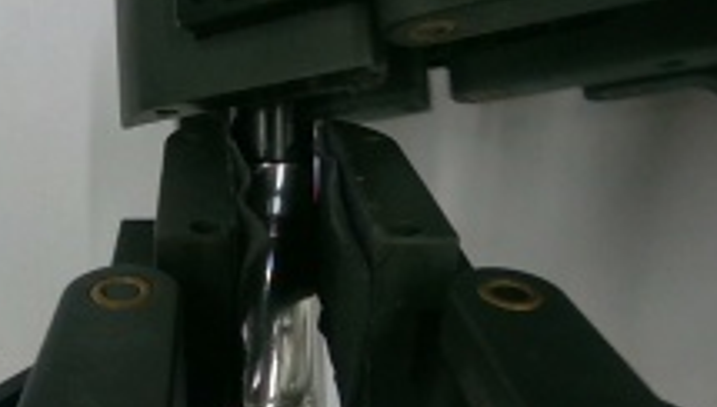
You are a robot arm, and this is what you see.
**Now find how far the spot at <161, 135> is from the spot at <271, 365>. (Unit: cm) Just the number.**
6.8

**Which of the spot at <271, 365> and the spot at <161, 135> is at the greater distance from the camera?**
spot at <161, 135>

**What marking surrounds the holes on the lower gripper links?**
Each hole has a brass-coloured ring around it.

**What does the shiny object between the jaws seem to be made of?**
It seems to be made of polished metal.

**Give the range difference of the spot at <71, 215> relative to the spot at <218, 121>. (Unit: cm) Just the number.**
4.5

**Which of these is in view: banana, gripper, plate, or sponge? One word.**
Gripper

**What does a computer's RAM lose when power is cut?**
Its stored data

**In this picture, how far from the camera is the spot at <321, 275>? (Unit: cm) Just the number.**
9.7

